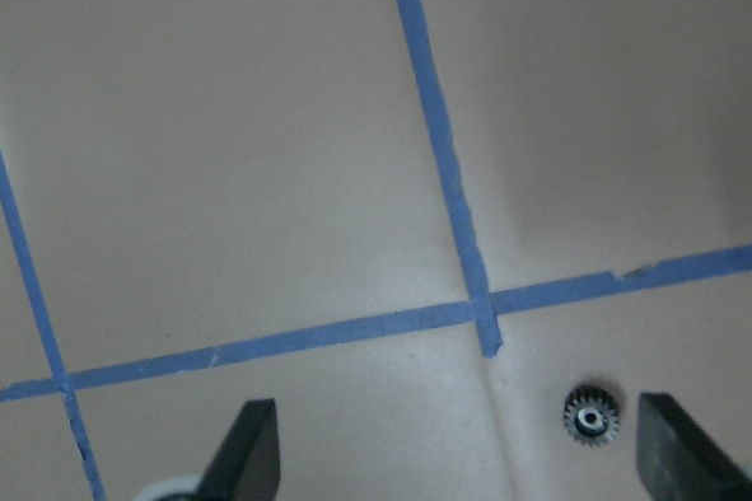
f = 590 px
The axial distance from the jaws to the gear at pixel x=591, y=415 is 8 cm.
The planar move that aligns the end effector with the gear at pixel x=591, y=415 is 6 cm right and 4 cm down.
